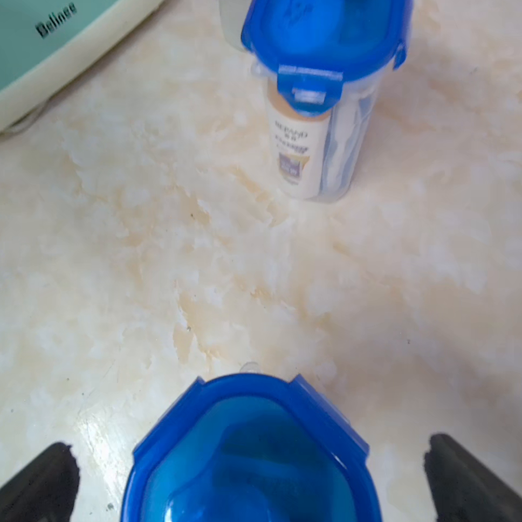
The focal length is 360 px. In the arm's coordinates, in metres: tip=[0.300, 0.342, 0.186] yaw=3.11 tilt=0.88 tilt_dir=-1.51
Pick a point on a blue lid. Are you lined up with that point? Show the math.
Blue lid: at (251, 503)
Spot straight below the gripper: (263, 452)
Offset right in the image ~ -0.004 m
Offset up in the image ~ -0.014 m
Image right, in the arm's axes = (cos(yaw), sin(yaw)) = (cos(3.11), sin(3.11)) = (-1.000, 0.032)
Image up, in the arm's axes = (-sin(yaw), cos(yaw)) = (-0.032, -1.000)
Move = offset right * image right + offset up * image up = -0.004 * (-1.000, 0.032) + (-0.014) * (-0.032, -1.000) = (0.004, 0.014) m
Target = tip + move = (0.300, 0.342) + (0.004, 0.014) = (0.304, 0.356) m
Length of the move = sqrt(0.004**2 + 0.014**2) = 0.015 m
Lined up (within 0.02 m)? 0.015 < 0.02, so yes
